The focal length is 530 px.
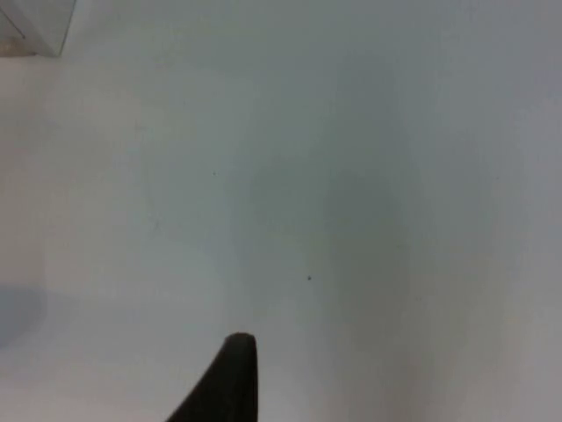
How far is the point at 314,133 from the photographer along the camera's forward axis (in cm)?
39.5

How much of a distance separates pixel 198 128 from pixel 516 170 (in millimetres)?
231

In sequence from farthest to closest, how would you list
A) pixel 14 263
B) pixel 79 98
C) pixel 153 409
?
1. pixel 79 98
2. pixel 14 263
3. pixel 153 409

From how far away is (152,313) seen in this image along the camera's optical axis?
36.5 cm

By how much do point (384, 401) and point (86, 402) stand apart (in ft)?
0.631

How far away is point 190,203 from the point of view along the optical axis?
38.5cm

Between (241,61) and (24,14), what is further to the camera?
(241,61)

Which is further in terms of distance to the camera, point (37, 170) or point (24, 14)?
point (37, 170)

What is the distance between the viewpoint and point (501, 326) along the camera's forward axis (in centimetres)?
35.3

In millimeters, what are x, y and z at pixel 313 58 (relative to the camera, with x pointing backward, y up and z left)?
(-412, 129, -26)

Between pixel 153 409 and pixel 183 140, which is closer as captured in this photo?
pixel 153 409

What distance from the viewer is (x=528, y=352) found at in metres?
0.347

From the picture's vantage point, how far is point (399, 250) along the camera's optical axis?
14.53 inches

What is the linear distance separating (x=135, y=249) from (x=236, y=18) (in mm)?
198

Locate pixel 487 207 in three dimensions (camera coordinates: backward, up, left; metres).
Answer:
(-0.374, 0.014, -0.144)

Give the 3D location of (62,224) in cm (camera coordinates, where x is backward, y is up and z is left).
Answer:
(-38.5, 0.1, 15.5)

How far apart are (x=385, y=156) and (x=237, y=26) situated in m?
0.156

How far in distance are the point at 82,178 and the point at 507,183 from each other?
30.4 cm

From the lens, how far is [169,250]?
376mm

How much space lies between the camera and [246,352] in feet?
0.352

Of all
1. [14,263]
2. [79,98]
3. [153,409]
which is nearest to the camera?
[153,409]

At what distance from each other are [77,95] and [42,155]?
5.3 cm

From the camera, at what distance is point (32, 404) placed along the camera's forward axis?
35.2 cm
